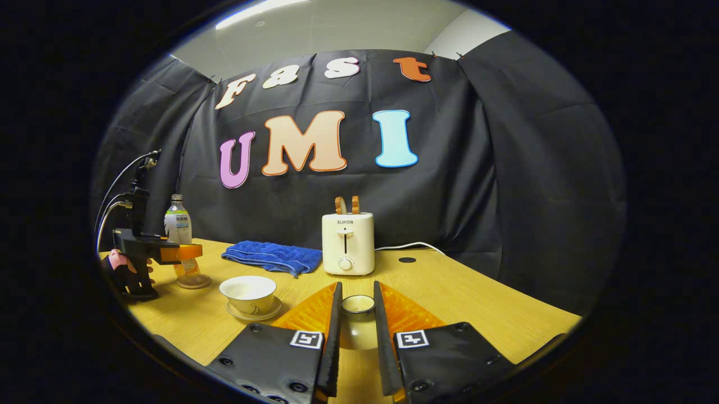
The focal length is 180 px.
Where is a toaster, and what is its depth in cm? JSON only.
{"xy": [348, 244], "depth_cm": 40.2}
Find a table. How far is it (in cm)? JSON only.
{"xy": [477, 303], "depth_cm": 21.3}
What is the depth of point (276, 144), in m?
0.70
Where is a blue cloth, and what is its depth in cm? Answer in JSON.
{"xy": [272, 256], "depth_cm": 46.0}
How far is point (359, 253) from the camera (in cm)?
40.0
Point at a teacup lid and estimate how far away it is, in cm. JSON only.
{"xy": [357, 322], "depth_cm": 10.1}
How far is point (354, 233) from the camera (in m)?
0.40
